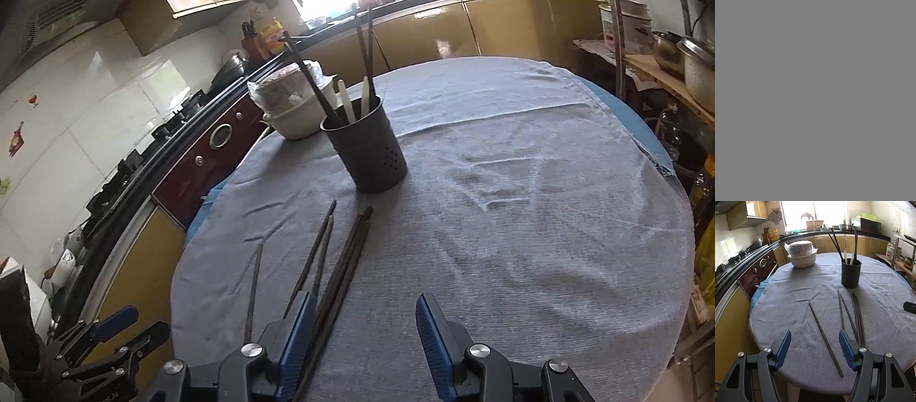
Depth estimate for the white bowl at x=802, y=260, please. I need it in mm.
498 millimeters

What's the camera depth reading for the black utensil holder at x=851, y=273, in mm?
318 millimeters

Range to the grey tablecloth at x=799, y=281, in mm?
443 millimeters

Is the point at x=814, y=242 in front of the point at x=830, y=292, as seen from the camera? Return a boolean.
False

